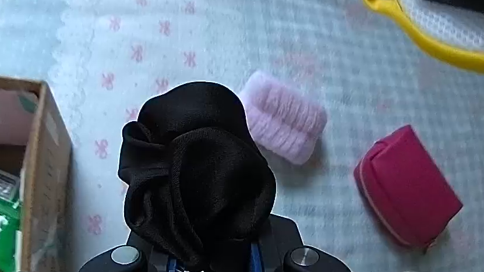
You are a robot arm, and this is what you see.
Query: If the picture were rotated 90 degrees to the left, would the magenta pouch sit below or above the black satin scrunchie?
Result: above
Query: After a 180-degree roll of the camera about its lens axis, is the black satin scrunchie pictured to the right or left of the magenta pouch?
Result: right
Query: Cutting a taut straight cable from the camera to each object, which object, the black satin scrunchie or the magenta pouch, gets the shorter cable?
Result: the black satin scrunchie
Query: If the open cardboard box at column 46, row 161 must leave the photo by the nearest side, which way does it travel, left or right?
Result: left
Query: If a robot cleared objects in order of distance from the camera, farthest first, would the magenta pouch be cleared before the black satin scrunchie?
Result: yes
